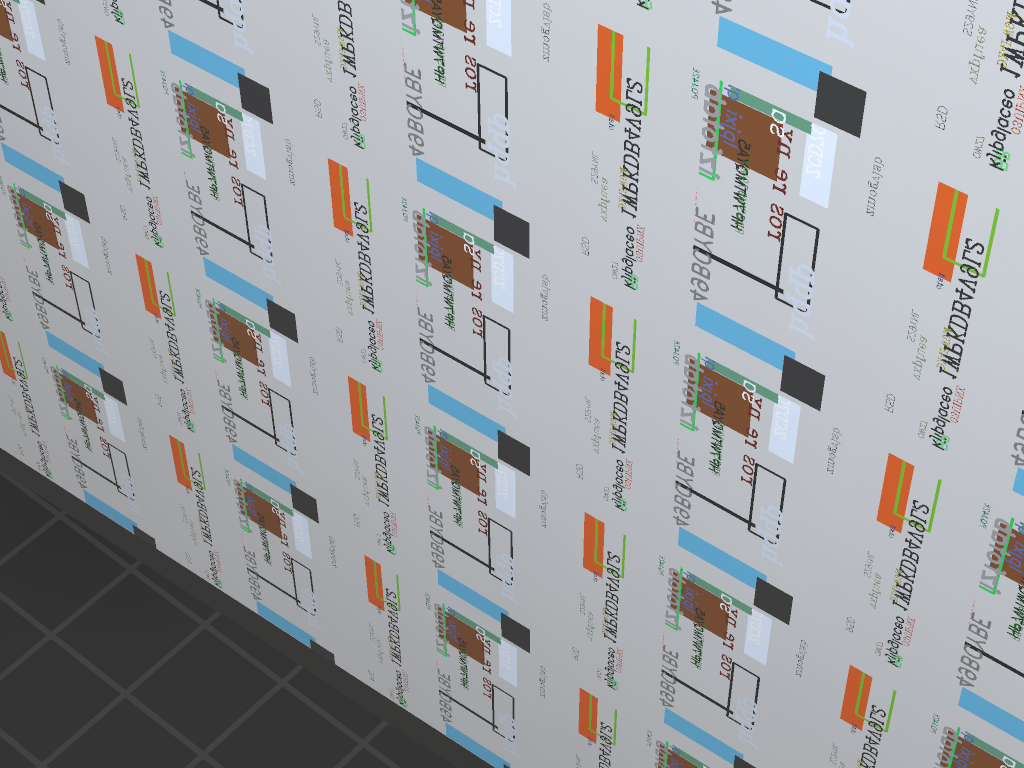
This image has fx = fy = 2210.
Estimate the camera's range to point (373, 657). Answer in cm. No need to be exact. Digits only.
47
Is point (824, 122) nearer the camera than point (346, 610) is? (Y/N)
Y.
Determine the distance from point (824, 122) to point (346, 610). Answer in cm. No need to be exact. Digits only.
21
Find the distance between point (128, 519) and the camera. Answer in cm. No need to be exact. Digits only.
50
